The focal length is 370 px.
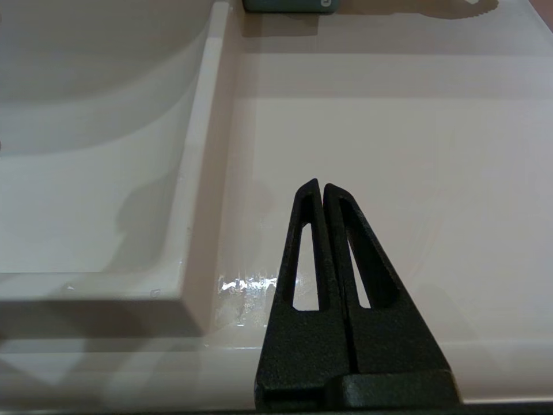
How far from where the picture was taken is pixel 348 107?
0.350 metres

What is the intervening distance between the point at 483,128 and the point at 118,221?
0.335 metres

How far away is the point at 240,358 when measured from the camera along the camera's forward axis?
0.226 metres

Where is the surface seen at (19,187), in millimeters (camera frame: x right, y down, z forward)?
(-257, -20, 384)

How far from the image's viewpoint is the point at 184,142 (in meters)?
0.267

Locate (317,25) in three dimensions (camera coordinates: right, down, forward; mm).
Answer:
(48, -212, 430)

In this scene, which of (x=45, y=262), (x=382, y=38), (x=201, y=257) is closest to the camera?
(x=201, y=257)

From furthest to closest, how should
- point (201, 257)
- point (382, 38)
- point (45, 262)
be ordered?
point (382, 38) → point (45, 262) → point (201, 257)

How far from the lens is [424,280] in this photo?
0.812 ft

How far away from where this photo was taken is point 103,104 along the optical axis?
432mm

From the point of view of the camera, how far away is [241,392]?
0.213 m

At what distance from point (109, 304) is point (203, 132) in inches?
5.27

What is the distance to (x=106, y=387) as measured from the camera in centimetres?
22.1

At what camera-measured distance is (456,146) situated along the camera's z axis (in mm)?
316

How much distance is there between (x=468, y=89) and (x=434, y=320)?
24.6 centimetres

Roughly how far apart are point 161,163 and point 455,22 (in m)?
0.373

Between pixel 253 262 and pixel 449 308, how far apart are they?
0.135 metres

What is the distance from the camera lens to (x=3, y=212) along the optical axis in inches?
14.36

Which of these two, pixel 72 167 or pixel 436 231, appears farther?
pixel 72 167

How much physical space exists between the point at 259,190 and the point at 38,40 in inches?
12.33

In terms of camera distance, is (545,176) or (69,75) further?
(69,75)

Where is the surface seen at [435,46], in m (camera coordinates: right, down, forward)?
(0.176, -0.178, 0.400)
